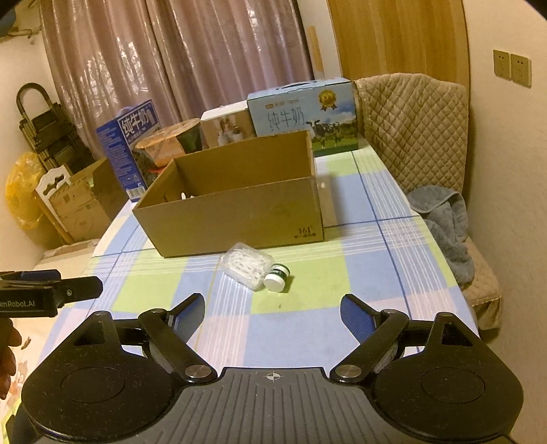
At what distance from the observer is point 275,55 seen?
49.30 inches

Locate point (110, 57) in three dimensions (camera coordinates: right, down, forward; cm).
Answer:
(-112.7, -123.1, 115.8)

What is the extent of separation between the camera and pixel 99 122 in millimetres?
1481

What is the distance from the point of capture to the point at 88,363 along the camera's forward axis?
0.049m

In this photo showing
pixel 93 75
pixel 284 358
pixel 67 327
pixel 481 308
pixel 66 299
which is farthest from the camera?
pixel 93 75

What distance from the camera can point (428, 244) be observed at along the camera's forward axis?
375 millimetres

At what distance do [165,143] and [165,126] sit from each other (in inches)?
45.20

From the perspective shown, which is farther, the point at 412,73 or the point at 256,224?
the point at 412,73

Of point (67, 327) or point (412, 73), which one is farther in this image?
point (412, 73)

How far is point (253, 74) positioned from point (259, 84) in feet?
0.250

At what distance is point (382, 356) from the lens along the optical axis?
2.45 inches

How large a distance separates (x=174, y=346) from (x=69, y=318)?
57.1 cm

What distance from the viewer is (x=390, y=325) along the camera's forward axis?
0.078 meters

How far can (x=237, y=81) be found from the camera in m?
1.354

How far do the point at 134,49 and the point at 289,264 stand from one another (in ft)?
5.745

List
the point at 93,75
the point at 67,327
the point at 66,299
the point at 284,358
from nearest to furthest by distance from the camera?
the point at 66,299 → the point at 284,358 → the point at 67,327 → the point at 93,75

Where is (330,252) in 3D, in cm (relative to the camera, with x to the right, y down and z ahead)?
(9.4, 2.7, 42.0)

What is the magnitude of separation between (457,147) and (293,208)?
2.369 ft

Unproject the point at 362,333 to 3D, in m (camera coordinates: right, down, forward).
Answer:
(0.038, 0.041, 0.099)

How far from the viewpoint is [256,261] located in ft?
1.333

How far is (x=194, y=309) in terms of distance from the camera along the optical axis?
10.7cm

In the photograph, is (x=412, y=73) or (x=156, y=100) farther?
(x=156, y=100)

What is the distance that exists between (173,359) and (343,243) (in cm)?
39.5
